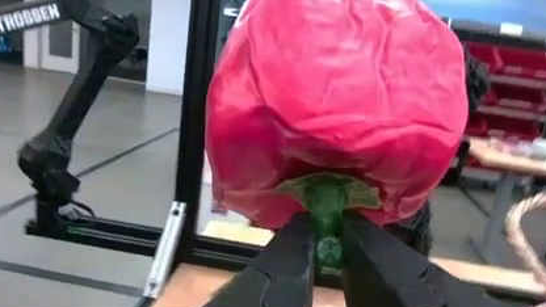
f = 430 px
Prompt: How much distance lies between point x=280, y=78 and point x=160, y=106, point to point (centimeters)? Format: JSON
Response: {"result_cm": 564.7}

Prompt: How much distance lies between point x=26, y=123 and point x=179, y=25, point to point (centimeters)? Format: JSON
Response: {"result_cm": 206.1}

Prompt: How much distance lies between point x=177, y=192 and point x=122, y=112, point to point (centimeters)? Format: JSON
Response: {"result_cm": 481.6}

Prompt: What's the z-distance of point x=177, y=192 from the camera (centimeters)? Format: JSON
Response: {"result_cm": 67.7}

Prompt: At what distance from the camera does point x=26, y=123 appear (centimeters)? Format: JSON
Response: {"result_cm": 438.3}

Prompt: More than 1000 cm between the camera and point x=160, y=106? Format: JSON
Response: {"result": false}

